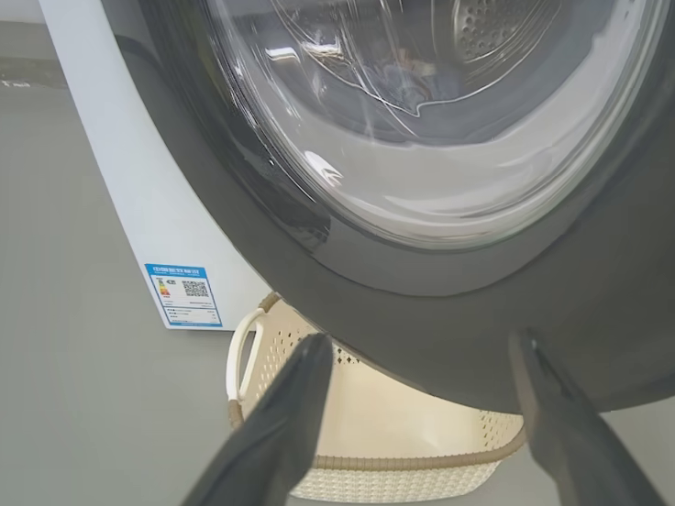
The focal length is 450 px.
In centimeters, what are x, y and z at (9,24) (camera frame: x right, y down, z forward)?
(-79.8, -56.5, 126.3)

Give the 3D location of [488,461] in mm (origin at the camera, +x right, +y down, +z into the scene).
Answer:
(125, 177, 358)

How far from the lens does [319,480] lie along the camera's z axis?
1.310ft

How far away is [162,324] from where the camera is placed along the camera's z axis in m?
0.66

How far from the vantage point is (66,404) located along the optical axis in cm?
57.1

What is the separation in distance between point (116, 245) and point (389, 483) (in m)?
0.59

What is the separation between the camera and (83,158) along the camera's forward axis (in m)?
0.99

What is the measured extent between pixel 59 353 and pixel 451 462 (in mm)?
512

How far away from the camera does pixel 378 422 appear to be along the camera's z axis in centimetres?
53.9

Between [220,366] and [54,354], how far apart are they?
0.20 metres

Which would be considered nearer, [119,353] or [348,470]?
[348,470]

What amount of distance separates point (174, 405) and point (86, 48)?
37.8 cm

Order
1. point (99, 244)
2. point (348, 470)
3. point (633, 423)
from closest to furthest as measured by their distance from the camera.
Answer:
point (348, 470), point (633, 423), point (99, 244)

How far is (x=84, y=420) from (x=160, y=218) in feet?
0.81

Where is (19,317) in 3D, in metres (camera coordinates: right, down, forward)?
(-0.412, 0.086, 0.677)

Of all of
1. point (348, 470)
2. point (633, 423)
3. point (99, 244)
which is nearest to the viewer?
point (348, 470)

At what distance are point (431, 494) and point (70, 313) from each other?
0.53 m

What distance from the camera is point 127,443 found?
1.744 feet

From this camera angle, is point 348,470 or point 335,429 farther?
point 335,429

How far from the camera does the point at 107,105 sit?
1.432ft

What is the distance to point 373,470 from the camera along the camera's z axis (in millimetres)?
367

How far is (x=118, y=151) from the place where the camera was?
464mm

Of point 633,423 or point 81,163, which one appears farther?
point 81,163
